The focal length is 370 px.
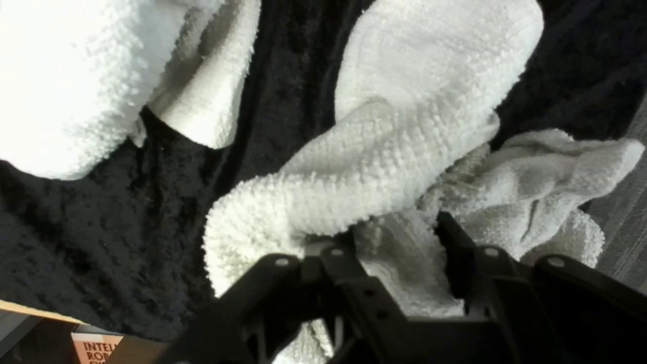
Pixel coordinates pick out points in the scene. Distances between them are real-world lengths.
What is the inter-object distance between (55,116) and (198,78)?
55 millimetres

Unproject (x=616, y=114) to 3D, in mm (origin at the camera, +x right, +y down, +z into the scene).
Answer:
(139, -34, 177)

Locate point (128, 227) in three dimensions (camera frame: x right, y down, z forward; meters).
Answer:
(-0.120, 0.026, 0.226)

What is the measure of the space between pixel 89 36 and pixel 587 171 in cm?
18.1

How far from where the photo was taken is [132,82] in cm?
12.2

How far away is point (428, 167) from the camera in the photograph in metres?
0.131

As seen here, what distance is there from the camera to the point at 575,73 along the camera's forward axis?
0.172 m

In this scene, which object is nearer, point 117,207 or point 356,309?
point 356,309

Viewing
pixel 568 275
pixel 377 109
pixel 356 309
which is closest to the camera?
pixel 356 309

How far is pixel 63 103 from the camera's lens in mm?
131

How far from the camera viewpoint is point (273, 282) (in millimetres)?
109

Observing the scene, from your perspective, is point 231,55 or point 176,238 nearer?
point 231,55

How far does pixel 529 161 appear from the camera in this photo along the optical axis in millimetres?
153

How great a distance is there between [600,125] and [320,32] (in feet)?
0.466

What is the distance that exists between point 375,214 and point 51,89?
4.75 inches

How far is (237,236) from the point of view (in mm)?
144

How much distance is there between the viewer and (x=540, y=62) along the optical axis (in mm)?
172

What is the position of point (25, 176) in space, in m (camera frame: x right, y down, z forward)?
(-0.177, -0.005, 0.218)

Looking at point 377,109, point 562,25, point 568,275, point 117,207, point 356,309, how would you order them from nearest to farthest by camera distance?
1. point 356,309
2. point 568,275
3. point 377,109
4. point 562,25
5. point 117,207

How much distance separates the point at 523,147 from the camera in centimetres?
16.7

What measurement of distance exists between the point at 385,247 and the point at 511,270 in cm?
4.1

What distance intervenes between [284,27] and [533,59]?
0.381 ft

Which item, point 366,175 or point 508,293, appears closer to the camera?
point 508,293
